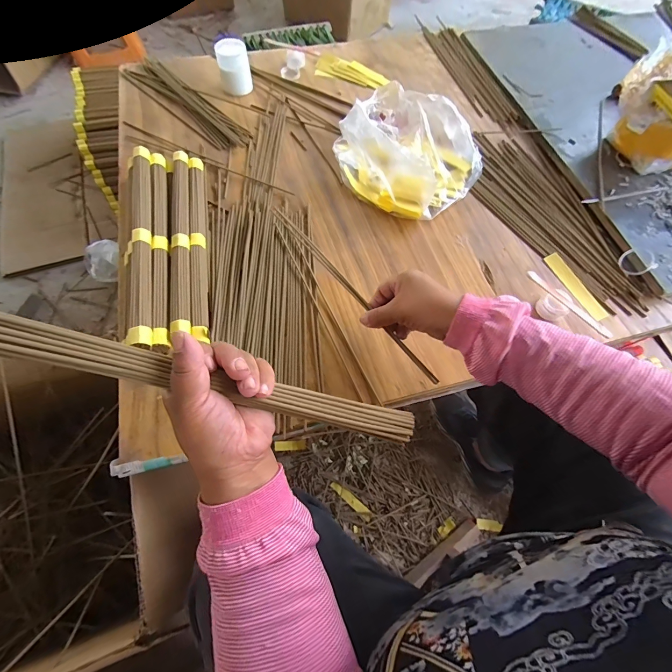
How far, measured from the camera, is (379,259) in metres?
0.484

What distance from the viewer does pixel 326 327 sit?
43.2cm

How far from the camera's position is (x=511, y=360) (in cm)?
29.6

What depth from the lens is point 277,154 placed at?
22.42 inches

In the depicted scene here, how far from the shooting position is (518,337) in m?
0.291

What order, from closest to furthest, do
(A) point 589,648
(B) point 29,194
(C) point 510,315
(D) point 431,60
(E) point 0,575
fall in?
(A) point 589,648 < (C) point 510,315 < (E) point 0,575 < (D) point 431,60 < (B) point 29,194

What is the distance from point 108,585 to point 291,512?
0.410 m

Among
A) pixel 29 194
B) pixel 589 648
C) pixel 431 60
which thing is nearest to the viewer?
pixel 589 648

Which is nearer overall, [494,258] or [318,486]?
[494,258]

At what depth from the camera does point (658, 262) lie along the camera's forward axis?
46.7cm

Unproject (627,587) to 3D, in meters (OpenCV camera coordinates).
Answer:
(0.167, 0.144, 0.192)

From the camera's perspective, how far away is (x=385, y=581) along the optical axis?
0.365m

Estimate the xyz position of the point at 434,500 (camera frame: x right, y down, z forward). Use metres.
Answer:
(0.217, 0.362, 0.739)

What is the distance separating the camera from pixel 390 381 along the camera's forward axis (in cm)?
40.7

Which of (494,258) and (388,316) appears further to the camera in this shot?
(494,258)

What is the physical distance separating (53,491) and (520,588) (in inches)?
22.95

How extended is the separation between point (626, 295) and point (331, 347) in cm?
41.6

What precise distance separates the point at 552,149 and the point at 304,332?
0.544 m

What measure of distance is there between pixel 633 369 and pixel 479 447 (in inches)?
19.20

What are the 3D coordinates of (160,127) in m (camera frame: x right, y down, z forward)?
(-0.305, -0.362, 0.583)

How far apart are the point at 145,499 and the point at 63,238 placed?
0.967m

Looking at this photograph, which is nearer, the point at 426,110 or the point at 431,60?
the point at 426,110

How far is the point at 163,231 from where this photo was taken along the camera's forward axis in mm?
446
